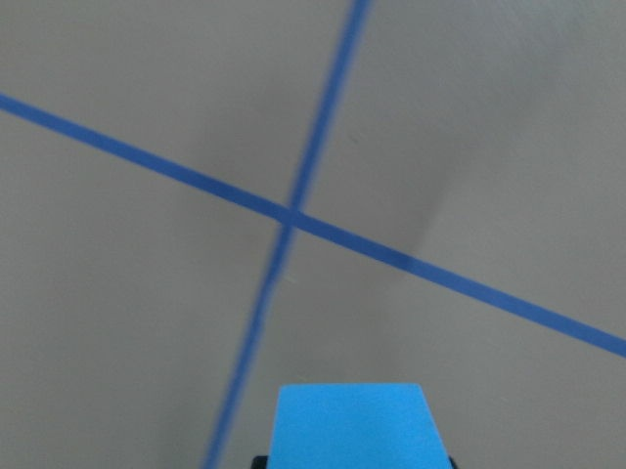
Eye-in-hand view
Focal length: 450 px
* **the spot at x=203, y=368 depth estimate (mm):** 309
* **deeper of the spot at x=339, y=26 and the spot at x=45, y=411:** spot at x=45, y=411
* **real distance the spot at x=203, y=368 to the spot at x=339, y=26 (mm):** 236
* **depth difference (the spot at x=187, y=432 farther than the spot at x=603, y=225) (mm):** 61
